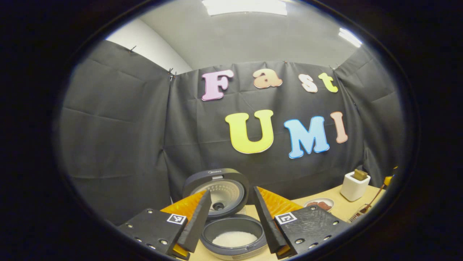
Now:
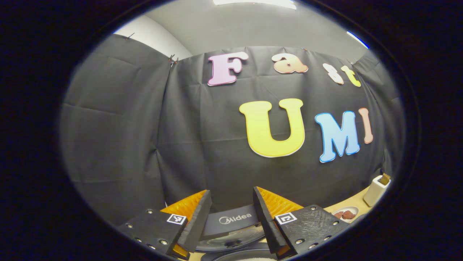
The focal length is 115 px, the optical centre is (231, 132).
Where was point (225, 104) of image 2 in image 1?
[214, 115]
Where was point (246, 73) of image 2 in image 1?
[231, 90]
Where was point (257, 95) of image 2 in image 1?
[238, 107]
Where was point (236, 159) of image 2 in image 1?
[223, 155]
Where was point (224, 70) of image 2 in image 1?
[214, 87]
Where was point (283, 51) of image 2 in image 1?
[264, 66]
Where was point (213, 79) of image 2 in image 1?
[206, 95]
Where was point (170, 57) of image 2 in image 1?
[169, 71]
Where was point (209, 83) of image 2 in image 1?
[202, 98]
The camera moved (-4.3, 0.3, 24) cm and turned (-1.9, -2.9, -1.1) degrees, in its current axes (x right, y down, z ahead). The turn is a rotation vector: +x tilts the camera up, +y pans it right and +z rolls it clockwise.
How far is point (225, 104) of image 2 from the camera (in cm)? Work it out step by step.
Same point in image 1: (214, 115)
Lens distortion: small
Corrected for the turn = (214, 115) rotated by (1.9, 2.9, 1.1) degrees = (220, 111)
Disparity in y = 111 − 104 = 7 px, too small to triangulate
Depth by eye ≈ 64.3 cm
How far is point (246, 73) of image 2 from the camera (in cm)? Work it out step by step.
Same point in image 1: (231, 90)
Lens distortion: too large to triangulate
Depth by eye ≈ 67.1 cm
